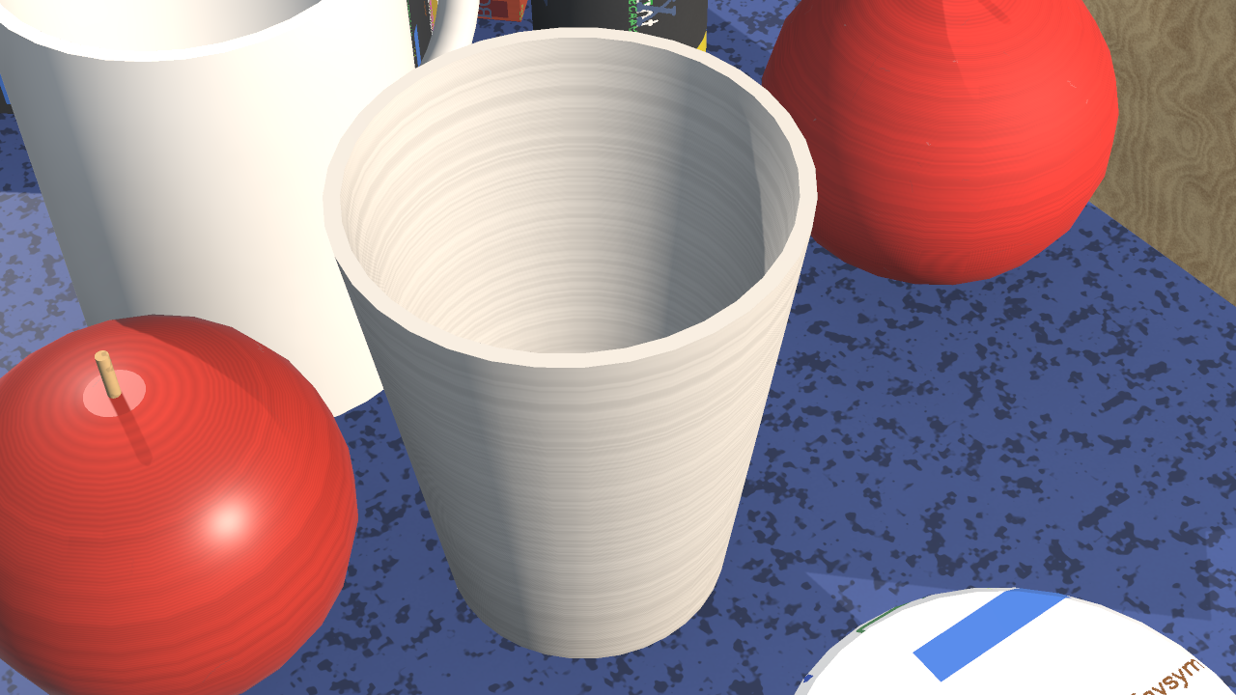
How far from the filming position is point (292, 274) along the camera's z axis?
0.381 meters

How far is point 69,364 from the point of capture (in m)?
0.335

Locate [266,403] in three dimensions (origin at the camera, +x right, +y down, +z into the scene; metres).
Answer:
(-0.065, 0.010, 0.336)

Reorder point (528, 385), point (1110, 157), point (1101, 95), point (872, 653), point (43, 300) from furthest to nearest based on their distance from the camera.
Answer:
point (1110, 157)
point (43, 300)
point (1101, 95)
point (528, 385)
point (872, 653)

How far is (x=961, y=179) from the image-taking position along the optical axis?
39.1 centimetres

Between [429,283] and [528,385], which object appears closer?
[528,385]

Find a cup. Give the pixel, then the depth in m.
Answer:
(575,255), 0.375 m

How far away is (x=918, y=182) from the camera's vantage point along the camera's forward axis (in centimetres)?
39.3

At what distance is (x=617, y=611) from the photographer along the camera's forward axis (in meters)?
0.358

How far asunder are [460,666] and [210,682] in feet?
0.187

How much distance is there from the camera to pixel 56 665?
1.073ft

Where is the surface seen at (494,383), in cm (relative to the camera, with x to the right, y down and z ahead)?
(-2.0, 0.6, 29.3)

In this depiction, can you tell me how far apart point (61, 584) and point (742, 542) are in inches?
5.69

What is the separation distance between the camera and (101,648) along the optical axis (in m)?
0.323

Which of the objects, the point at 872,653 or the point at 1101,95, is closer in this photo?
the point at 872,653

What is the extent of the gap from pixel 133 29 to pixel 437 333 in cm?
16.7

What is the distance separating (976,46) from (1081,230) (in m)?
0.084

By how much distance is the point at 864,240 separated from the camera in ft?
1.342
